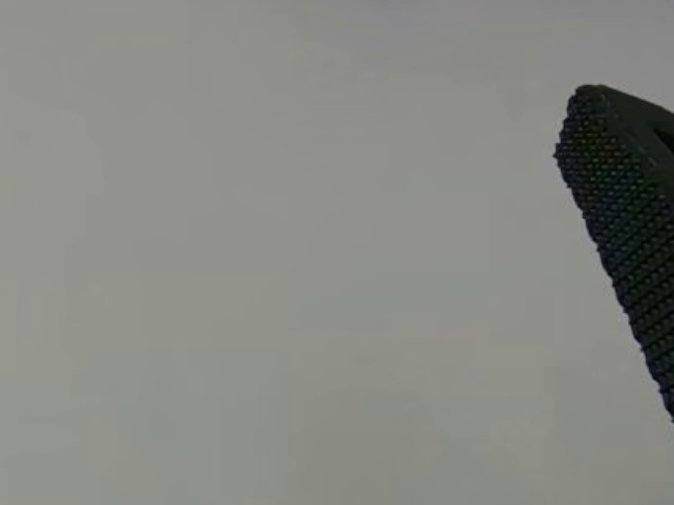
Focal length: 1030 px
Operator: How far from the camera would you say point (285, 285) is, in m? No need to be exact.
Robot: 0.31 m
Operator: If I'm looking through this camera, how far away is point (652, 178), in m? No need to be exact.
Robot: 0.11 m
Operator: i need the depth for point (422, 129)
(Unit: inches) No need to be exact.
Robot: 15 in
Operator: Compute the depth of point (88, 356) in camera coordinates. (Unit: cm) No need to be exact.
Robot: 28 cm
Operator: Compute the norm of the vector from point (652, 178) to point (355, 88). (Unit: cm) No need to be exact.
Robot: 29 cm
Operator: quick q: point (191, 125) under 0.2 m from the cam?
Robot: no
